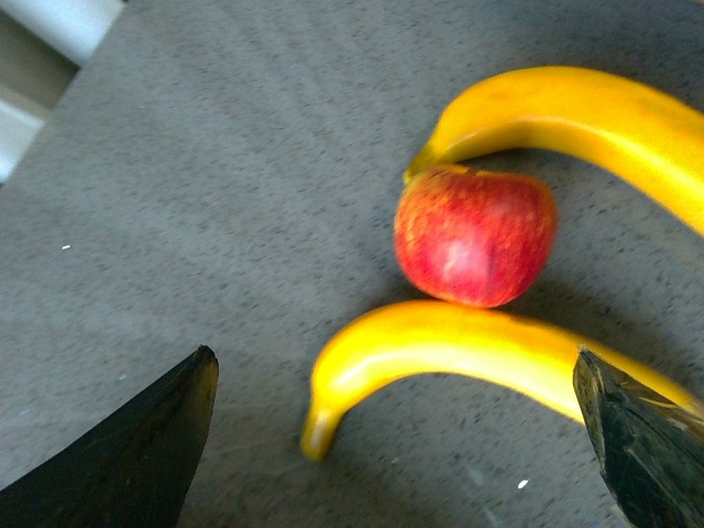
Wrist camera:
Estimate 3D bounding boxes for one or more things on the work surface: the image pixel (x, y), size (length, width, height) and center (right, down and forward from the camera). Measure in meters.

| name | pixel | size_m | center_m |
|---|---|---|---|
| red apple | [462, 234] | [0.068, 0.056, 0.075] | [0.059, -0.006, 0.216] |

